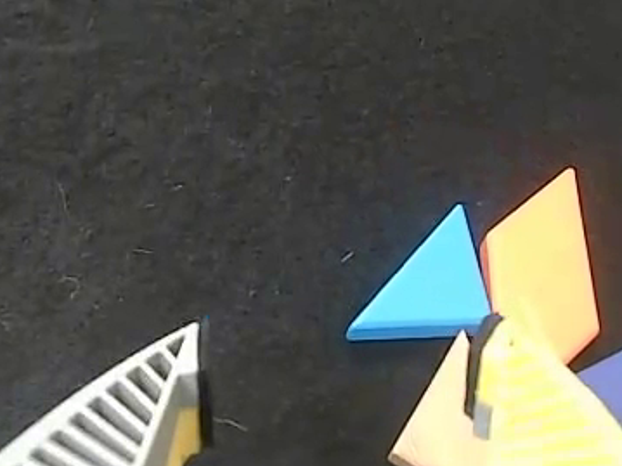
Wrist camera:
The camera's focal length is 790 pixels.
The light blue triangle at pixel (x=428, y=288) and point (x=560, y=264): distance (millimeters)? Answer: 34 millimeters
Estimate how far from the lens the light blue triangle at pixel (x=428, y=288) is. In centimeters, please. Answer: 19.1 centimeters
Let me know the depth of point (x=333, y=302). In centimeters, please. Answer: 19.6 centimeters
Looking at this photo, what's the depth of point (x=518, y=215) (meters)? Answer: 0.205 meters
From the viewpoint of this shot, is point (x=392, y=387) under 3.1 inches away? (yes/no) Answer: no
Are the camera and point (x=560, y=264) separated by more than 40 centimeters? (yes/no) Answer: no
